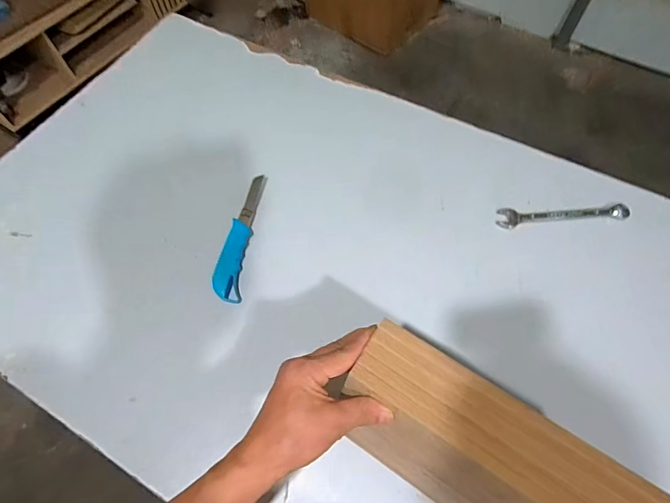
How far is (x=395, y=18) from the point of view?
2.403 metres

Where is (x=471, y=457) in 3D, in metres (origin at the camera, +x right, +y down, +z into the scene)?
(0.113, 0.170, 0.330)

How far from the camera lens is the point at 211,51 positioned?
0.809 m

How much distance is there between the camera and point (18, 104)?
1.725 metres

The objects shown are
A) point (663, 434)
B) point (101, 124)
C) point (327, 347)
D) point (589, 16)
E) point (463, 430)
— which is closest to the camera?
point (463, 430)

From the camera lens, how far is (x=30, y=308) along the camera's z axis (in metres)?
0.559

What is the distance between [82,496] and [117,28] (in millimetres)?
2064

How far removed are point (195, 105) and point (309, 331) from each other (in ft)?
1.607

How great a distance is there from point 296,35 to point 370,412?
7.968 ft

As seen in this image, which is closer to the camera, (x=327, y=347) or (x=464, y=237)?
(x=327, y=347)

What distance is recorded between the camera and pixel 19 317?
0.552 meters

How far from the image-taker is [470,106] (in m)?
1.964

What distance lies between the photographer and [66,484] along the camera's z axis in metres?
1.293

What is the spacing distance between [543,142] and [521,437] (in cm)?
220.9

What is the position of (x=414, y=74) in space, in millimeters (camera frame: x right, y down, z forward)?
(504, -1124, 2534)

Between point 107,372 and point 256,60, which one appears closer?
point 107,372

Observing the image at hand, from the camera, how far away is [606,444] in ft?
1.599

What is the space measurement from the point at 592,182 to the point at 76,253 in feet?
2.616

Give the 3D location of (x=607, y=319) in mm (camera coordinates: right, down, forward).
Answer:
(373, 94, 548)

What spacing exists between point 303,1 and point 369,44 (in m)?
0.623

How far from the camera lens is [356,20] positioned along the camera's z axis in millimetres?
2138

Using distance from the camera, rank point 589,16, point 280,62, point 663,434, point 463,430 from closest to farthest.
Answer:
point 463,430 → point 663,434 → point 280,62 → point 589,16

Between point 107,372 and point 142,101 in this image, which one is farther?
point 142,101
